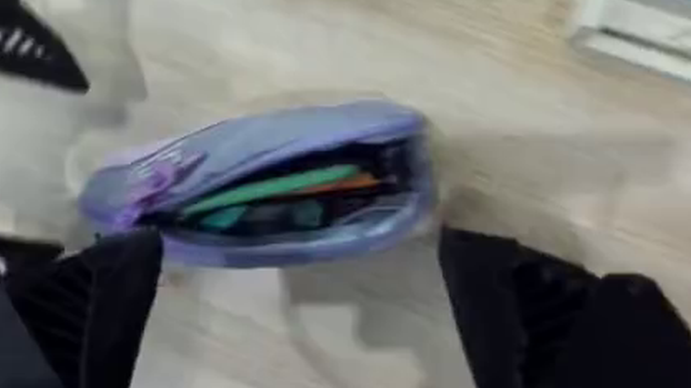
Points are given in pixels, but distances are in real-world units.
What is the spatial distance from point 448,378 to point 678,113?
0.737 feet

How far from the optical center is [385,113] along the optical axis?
1.113 feet

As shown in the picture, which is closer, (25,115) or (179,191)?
(179,191)

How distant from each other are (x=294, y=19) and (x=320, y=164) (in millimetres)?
120

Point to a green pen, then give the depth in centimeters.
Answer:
[275, 184], 35.6 centimeters

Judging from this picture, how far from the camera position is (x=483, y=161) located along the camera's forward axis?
16.09 inches

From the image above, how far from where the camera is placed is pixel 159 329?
0.421 meters

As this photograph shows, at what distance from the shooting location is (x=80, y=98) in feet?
1.399

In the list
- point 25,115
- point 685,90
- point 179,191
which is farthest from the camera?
point 25,115

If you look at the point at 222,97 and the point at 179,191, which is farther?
the point at 222,97

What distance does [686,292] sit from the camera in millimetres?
400

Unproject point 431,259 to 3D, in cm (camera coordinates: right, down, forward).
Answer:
(5.7, 4.4, 41.0)

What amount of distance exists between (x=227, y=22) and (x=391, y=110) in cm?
15.2

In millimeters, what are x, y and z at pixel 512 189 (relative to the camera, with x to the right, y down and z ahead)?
(109, -3, 407)

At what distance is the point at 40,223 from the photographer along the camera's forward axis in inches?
16.83

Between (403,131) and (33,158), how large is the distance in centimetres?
27.7

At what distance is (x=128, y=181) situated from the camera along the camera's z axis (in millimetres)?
345

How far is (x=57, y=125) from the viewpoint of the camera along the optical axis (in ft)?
1.402
